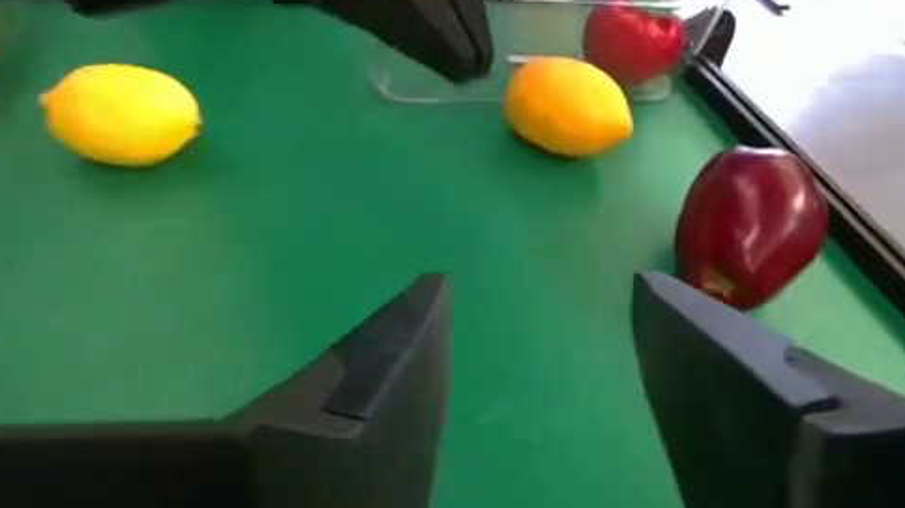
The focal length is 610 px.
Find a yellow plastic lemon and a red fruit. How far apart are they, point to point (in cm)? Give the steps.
Yellow plastic lemon: pixel (122, 113), depth ≈ 29.1 cm
Red fruit: pixel (752, 229), depth ≈ 28.7 cm
Offset in the image plane ≈ 30.8 cm
Depth offset = 29.1 - 28.7 = 0.4 cm
Distance = sqrt(offset in the image plane^2 + depth offset^2) = sqrt(30.8^2 + 0.4^2) = 30.8 cm
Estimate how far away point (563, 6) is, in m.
0.393
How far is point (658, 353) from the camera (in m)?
0.091
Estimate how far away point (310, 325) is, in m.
0.268
